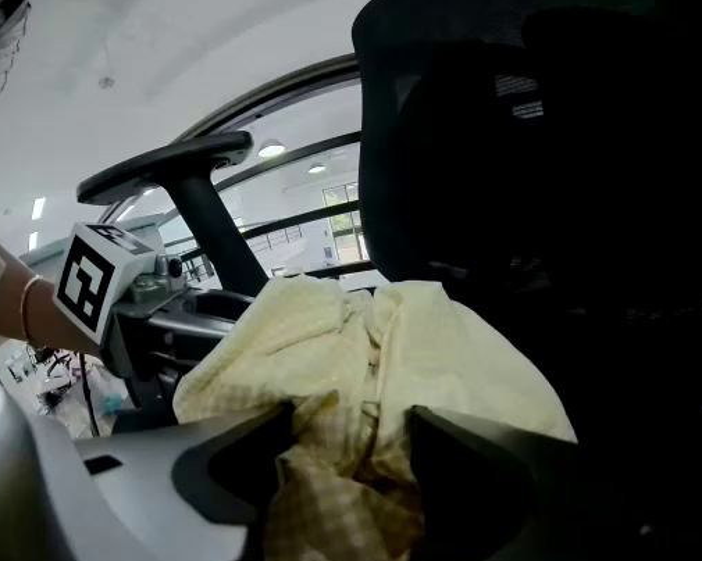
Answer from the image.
Please report how much more distance separates the camera from the surface at (249,172) than from the surface at (232,136).
0.34 m
Range to the surface at (291,125)?
4.55 m
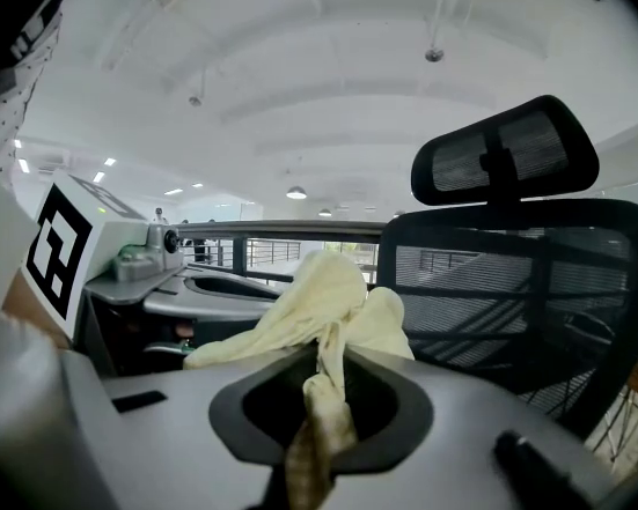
Please report how much more distance separates the camera from the surface at (277,147) than from the surface at (190,142).
1.47 m
Range to the surface at (413,110)?
2.53 m
